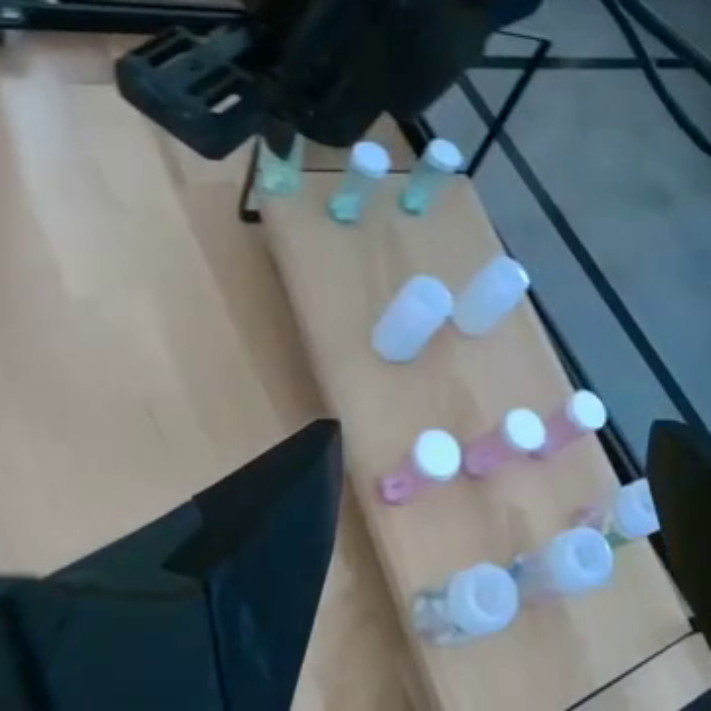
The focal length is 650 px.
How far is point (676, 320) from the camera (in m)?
2.170
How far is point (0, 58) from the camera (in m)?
0.472
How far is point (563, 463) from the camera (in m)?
0.461
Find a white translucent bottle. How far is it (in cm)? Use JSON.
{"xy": [461, 611], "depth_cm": 31.9}
